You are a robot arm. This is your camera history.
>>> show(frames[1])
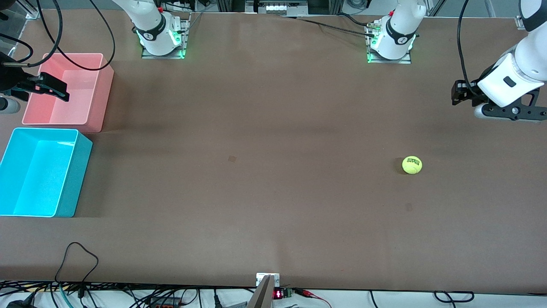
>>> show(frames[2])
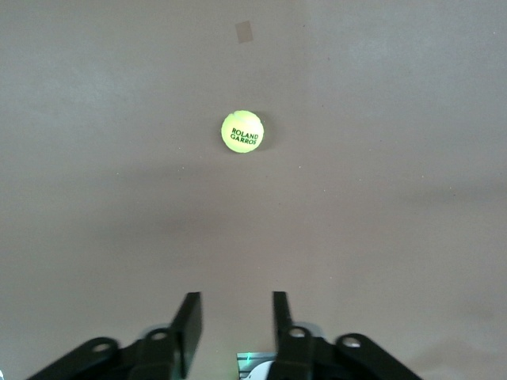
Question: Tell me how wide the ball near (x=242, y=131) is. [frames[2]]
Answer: The ball near (x=242, y=131) has a width of 69 mm.

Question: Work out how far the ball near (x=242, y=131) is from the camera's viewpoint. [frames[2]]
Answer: The ball near (x=242, y=131) has a depth from the camera of 474 mm.

